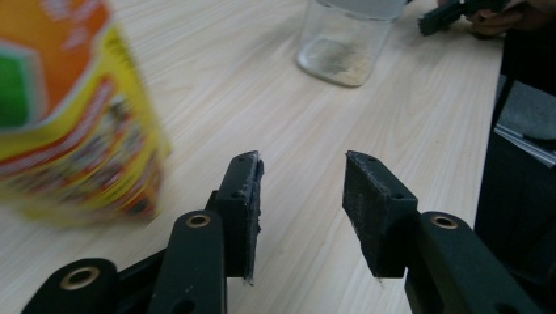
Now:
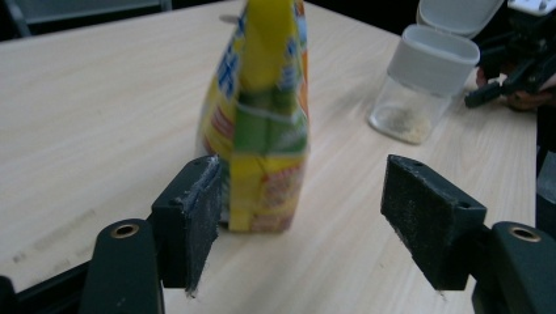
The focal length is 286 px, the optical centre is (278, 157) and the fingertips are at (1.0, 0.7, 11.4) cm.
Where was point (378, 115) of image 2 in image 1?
[309, 53]
